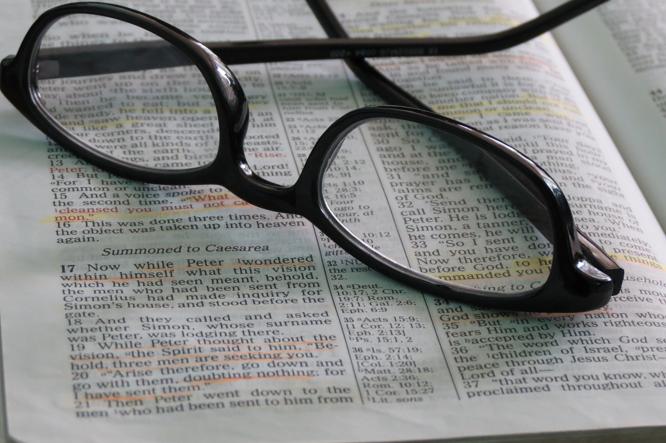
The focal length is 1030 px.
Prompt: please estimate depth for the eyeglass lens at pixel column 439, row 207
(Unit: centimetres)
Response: 20.8 centimetres.

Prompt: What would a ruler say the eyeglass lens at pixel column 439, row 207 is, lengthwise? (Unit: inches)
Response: 1.9 inches.

